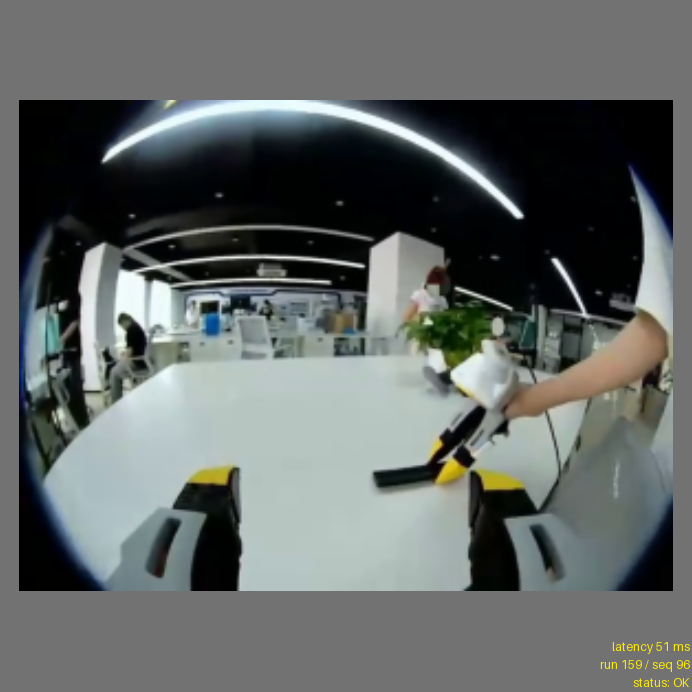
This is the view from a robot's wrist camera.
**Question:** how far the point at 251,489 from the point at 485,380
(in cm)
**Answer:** Approximately 33.0cm

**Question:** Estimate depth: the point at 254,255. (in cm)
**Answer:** Approximately 357.6cm

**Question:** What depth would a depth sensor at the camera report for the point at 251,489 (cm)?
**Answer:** Approximately 23.3cm

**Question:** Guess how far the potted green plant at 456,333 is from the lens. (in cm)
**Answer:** Approximately 69.1cm

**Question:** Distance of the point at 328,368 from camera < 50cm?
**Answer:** Nope

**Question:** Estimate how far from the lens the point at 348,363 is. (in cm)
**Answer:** Approximately 107.8cm

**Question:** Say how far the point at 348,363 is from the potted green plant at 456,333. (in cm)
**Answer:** Approximately 55.8cm

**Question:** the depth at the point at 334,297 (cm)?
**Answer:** Approximately 451.5cm

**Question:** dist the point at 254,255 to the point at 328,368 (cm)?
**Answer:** Approximately 389.3cm

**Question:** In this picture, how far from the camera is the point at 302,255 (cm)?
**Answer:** Approximately 393.6cm

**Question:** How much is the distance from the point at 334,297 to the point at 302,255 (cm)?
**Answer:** Approximately 115.1cm

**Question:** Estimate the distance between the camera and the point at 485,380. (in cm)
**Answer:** Approximately 21.9cm

